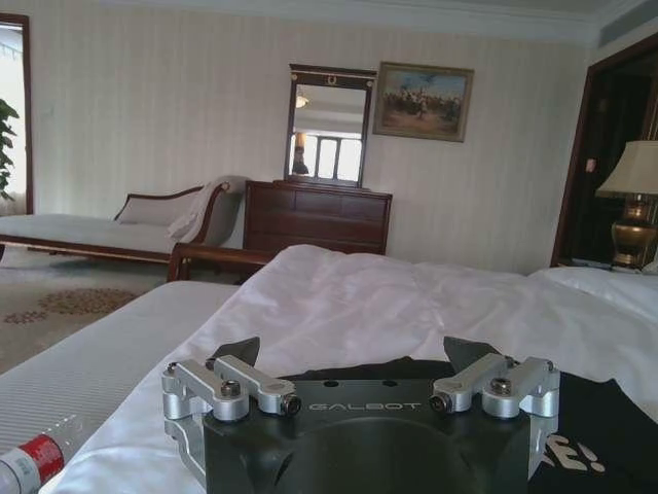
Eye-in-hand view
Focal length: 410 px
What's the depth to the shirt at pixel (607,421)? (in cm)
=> It's about 56cm away.
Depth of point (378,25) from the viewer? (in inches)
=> 136in or so.
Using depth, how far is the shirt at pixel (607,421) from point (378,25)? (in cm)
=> roughly 363cm
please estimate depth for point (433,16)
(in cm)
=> Roughly 343cm from the viewpoint.
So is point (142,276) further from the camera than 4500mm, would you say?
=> no
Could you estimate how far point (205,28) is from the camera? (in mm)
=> It's 3502mm away.
